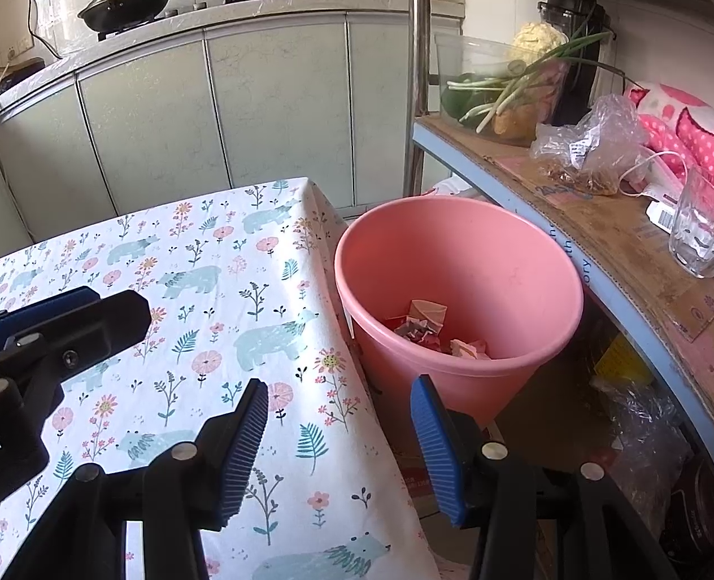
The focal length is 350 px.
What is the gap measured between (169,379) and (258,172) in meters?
0.912

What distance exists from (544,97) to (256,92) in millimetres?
757

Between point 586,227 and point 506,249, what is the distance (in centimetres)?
10.1

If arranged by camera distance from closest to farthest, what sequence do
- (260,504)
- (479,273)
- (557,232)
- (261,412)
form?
(261,412) < (260,504) < (557,232) < (479,273)

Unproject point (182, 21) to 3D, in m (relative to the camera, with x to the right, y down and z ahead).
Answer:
(-0.440, -0.704, 0.613)

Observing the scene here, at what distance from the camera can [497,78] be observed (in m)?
0.391

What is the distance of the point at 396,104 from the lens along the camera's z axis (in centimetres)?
98.0

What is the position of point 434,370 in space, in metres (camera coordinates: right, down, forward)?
(0.053, 0.054, 0.226)

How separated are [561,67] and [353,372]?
49.6 centimetres

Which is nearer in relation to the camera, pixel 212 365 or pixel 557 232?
pixel 212 365

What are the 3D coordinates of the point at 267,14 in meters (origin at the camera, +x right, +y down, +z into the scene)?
(-0.226, -0.736, 0.689)

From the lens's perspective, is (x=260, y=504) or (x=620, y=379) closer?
(x=260, y=504)

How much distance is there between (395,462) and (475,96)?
18.74 inches

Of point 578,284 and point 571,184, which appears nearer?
point 578,284

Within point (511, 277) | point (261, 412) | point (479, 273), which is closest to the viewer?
point (261, 412)

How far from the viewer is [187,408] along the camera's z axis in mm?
198

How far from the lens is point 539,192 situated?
1.092 feet

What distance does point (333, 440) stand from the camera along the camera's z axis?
178 mm

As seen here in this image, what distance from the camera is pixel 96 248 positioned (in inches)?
13.18

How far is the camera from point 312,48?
79.5 centimetres

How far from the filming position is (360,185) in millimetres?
1145

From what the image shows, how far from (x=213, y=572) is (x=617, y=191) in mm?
534

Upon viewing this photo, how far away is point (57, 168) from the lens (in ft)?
2.363
